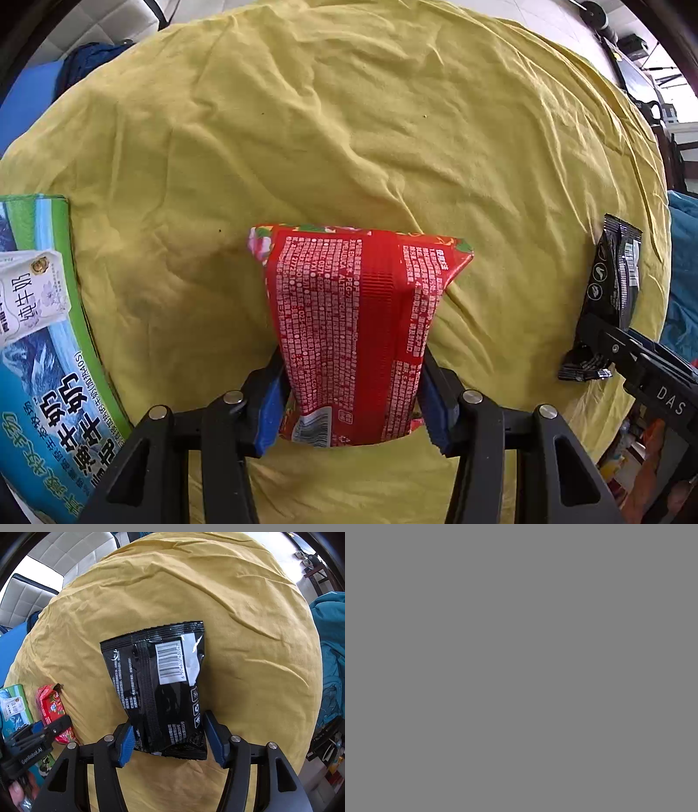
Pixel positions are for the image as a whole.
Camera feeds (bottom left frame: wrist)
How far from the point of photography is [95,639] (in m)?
0.106

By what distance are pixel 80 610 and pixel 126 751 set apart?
142 mm

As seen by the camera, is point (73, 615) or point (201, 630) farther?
point (73, 615)

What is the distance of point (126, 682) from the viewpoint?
8.5 centimetres

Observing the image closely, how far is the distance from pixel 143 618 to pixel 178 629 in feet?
0.109

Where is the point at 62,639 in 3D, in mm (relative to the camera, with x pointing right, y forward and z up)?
(-130, 116, 46)

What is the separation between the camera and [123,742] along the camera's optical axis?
2.70 inches

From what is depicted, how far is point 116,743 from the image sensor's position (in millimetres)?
66

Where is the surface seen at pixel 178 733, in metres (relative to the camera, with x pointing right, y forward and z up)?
(0.006, 0.088, -0.039)

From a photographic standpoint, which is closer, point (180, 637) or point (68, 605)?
point (180, 637)

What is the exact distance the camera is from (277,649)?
3.35 inches

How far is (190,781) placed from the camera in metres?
0.116

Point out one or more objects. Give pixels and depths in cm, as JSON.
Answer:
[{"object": "black packet", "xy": [160, 687], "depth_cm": 8.3}]

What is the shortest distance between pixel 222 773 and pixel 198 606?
0.527 ft

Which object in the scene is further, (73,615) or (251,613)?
(73,615)

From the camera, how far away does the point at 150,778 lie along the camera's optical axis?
0.408 feet

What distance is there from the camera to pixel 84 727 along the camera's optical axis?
0.431 feet

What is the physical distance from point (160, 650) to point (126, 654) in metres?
0.023
